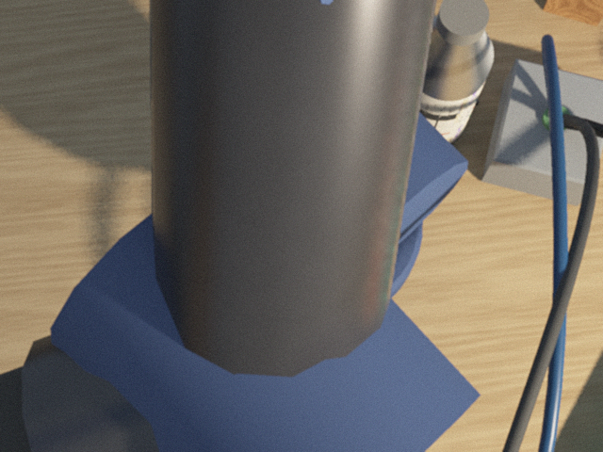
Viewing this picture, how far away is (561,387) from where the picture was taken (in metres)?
0.497

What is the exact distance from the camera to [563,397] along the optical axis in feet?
2.238

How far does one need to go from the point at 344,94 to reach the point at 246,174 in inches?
1.26

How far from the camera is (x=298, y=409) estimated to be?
28.0cm

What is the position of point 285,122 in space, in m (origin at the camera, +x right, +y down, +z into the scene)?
(-0.004, -0.025, 0.238)

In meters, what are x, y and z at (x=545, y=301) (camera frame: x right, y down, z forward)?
(0.175, 0.054, 0.702)

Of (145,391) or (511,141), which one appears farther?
(511,141)

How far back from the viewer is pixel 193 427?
28.7 centimetres

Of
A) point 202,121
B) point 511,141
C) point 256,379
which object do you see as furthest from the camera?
point 511,141

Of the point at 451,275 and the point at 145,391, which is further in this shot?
the point at 451,275

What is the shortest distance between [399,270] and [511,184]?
11.5cm

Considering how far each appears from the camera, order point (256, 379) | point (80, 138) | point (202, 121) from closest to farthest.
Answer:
point (202, 121) → point (256, 379) → point (80, 138)

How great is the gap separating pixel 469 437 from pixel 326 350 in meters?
0.419

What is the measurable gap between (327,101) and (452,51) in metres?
0.385

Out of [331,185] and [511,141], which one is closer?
[331,185]

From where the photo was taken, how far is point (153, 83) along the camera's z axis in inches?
10.25

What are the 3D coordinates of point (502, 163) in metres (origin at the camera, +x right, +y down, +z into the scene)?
(0.141, -0.044, 0.685)

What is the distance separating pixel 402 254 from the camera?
0.674m

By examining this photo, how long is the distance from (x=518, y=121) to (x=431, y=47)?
11.5 centimetres

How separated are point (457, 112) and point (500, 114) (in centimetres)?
6.5

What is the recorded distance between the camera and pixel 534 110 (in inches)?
27.36

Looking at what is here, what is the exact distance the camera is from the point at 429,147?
52.0 centimetres

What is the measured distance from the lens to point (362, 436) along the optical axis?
10.95 inches
